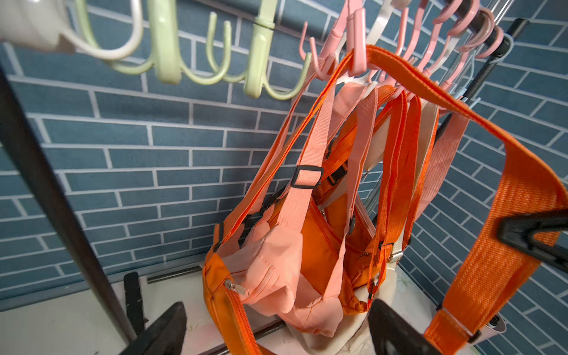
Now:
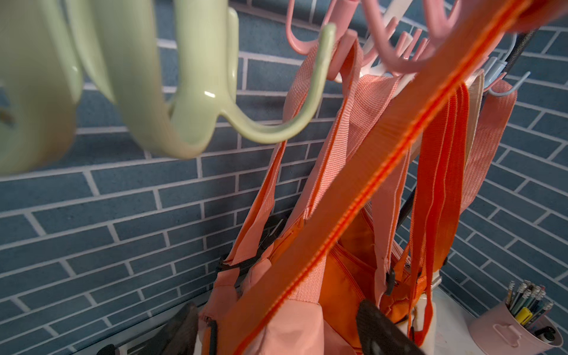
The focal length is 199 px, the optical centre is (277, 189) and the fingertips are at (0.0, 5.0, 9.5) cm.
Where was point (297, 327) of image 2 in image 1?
[285, 244]
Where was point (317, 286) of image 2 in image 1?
[300, 221]
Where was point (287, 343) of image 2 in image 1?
[276, 252]
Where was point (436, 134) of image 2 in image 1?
[395, 126]
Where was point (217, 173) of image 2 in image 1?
[237, 146]
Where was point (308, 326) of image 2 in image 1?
[292, 245]
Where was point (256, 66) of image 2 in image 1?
[277, 67]
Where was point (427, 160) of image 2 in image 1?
[389, 147]
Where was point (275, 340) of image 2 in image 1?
[268, 250]
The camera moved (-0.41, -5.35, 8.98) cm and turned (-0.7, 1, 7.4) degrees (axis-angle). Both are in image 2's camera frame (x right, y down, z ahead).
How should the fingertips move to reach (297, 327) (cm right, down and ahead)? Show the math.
Match in image 1: (285, 244)
Lens distortion: small
With the camera's turn undone = (285, 244) rotated by (0.7, -1, -7.4) degrees = (288, 240)
Parallax in y = 240 - 327 = -87 px
Pixels from centre = 240 - 189 = 51 px
Depth = (focal length * move down - pixels from centre * move ahead) / parallax = (199 * (-5.35) - 51 * 8.98) / (-87) = (-1064.65 - 457.98) / (-87) = -1522.63 / (-87) = 17.5 cm
Right of the camera ≈ 1.8 cm
Down from the camera ≈ 11.2 cm
Offset = (right, down, depth) - fingertips = (1.8, 11.2, 17.5) - (0.0, 5.0, 9.5) = (1.8, 6.2, 8.0) cm
If I closed now, would that point be between the fingertips? no
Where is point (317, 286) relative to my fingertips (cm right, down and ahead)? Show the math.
Match in image 1: (300, 221)
Lens distortion: small
With the camera's turn undone = (300, 221) rotated by (0.7, -1, -7.4) degrees = (300, 215)
Parallax in y = 215 - 286 = -71 px
Pixels from centre = 215 - 189 = 26 px
Depth = (focal length * move down - pixels from centre * move ahead) / parallax = (199 * (-5.35) - 26 * 8.98) / (-71) = (-1064.65 - 233.48) / (-71) = -1298.13 / (-71) = 18.3 cm
Right of the camera ≈ 3.6 cm
Down from the camera ≈ 8.2 cm
Offset = (right, down, depth) - fingertips = (3.6, 8.2, 18.3) - (0.0, 5.0, 9.5) = (3.6, 3.2, 8.8) cm
If I closed now, would that point be between the fingertips? no
